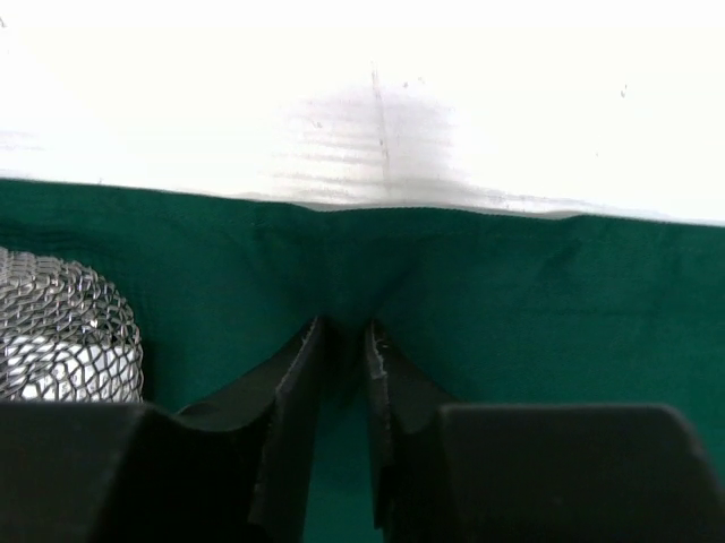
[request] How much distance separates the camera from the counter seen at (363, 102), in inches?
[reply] 5.5 inches.
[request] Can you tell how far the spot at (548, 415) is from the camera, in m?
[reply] 0.033 metres.
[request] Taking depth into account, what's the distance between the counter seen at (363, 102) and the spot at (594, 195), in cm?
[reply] 7.7 centimetres.
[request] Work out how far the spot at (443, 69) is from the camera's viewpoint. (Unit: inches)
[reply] 5.3 inches.
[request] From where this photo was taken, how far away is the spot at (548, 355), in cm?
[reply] 14.4 centimetres.
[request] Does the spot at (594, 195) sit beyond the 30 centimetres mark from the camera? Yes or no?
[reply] No.
